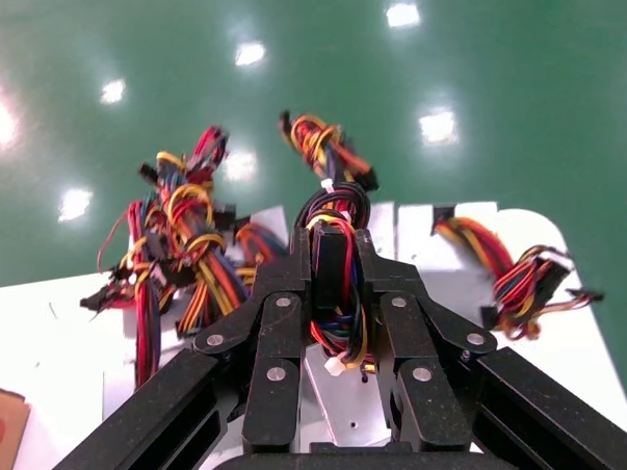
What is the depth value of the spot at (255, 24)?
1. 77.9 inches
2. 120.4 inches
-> 1
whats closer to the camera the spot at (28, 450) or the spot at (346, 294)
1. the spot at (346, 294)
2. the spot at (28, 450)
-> 1
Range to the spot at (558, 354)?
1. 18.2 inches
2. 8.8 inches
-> 1
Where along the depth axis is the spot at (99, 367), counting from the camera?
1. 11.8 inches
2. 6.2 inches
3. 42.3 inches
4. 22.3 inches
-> 4
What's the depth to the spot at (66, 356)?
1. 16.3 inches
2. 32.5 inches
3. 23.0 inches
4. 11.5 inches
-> 3
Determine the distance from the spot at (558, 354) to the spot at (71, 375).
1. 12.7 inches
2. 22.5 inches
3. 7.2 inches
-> 2
